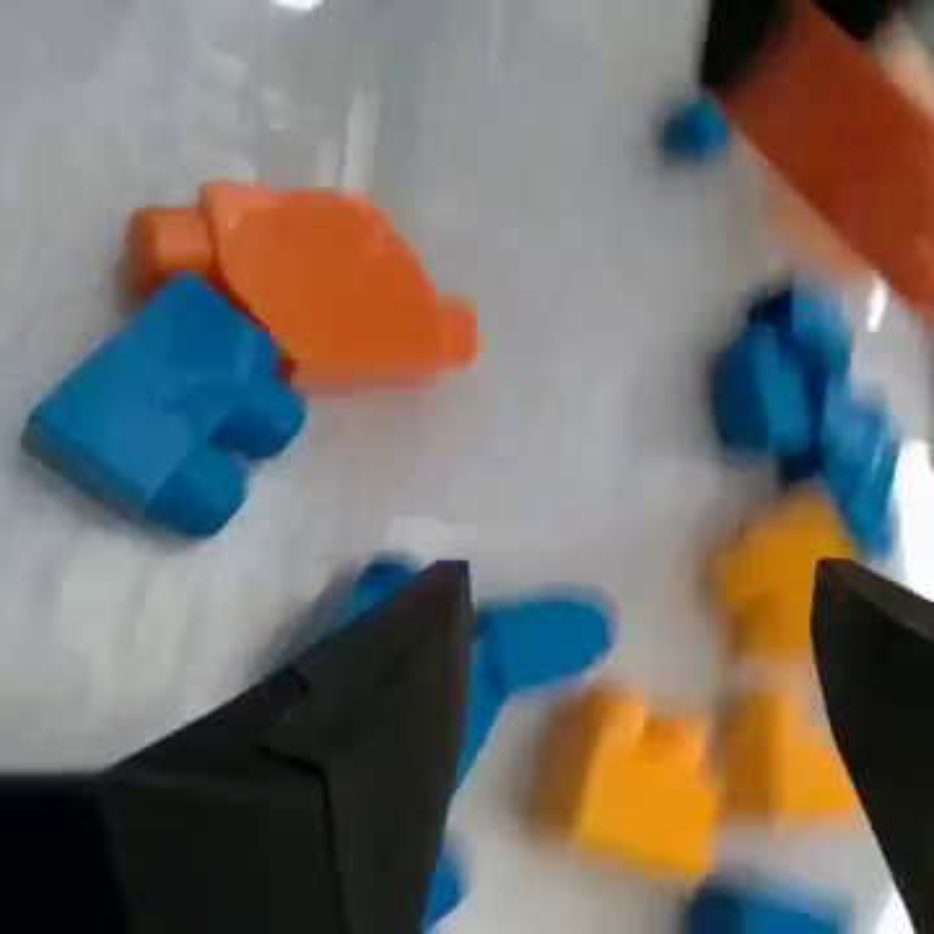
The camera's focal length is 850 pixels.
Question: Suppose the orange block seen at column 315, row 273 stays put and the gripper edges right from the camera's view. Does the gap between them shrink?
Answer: No.

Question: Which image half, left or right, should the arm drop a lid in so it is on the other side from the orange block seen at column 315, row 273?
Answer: Right.

